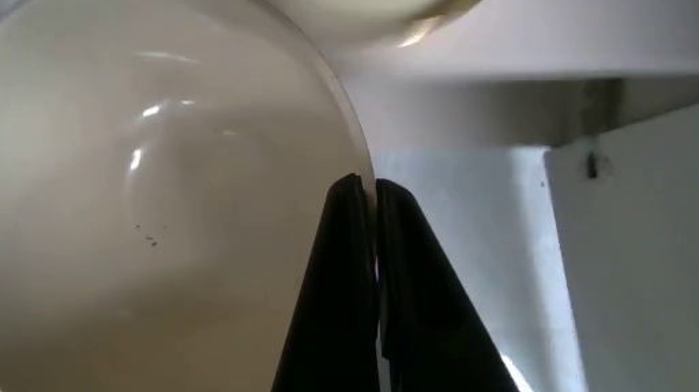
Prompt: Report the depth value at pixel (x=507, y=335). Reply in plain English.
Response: From where the picture was taken, pixel (x=507, y=335) is about 0.630 m away.

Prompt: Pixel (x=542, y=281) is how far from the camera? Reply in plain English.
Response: From the lens, pixel (x=542, y=281) is about 0.628 m away.

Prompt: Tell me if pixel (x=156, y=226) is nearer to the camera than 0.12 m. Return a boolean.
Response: false

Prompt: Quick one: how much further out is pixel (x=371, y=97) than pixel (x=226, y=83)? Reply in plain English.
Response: The front-to-back separation from pixel (x=226, y=83) back to pixel (x=371, y=97) is 0.356 m.

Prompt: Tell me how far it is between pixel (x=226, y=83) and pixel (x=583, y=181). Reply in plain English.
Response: The Euclidean distance from pixel (x=226, y=83) to pixel (x=583, y=181) measures 0.393 m.

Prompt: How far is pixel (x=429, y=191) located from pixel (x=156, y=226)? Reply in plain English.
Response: The vector from pixel (x=429, y=191) to pixel (x=156, y=226) has a length of 0.501 m.

